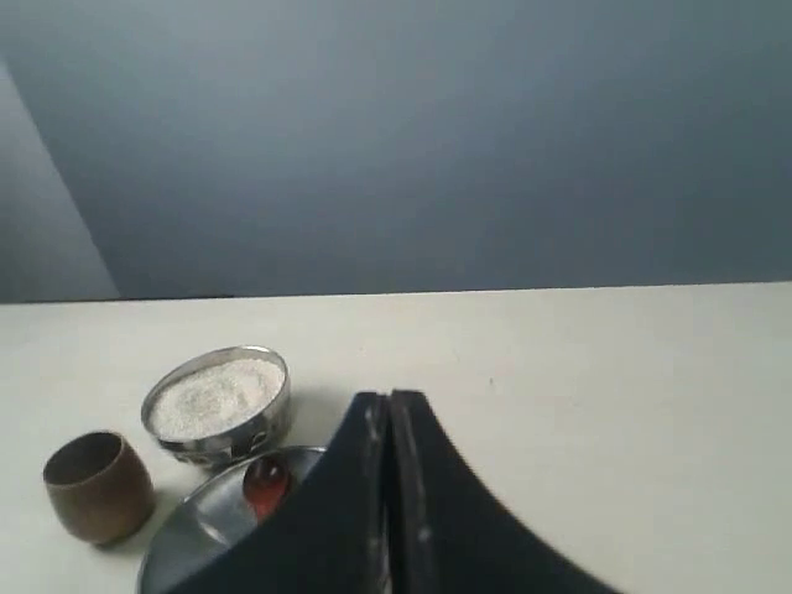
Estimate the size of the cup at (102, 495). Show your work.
Real size ≈ 9.3 cm
Endpoints: (75, 440), (124, 538)
Size in pixels = sqrt((124 - 75)^2 + (538 - 440)^2) = 110 px
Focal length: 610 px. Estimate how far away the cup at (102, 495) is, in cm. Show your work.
Depth = focal length * real size / size in pixels = 610 * 9.3 / 110 = 51.6 cm
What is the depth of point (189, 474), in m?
0.581
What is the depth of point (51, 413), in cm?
71.2
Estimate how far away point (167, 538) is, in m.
0.501
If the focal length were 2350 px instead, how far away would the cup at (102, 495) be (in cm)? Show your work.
Depth = focal length * real size / size in pixels = 2350 * 9.3 / 110 = 198.7 cm
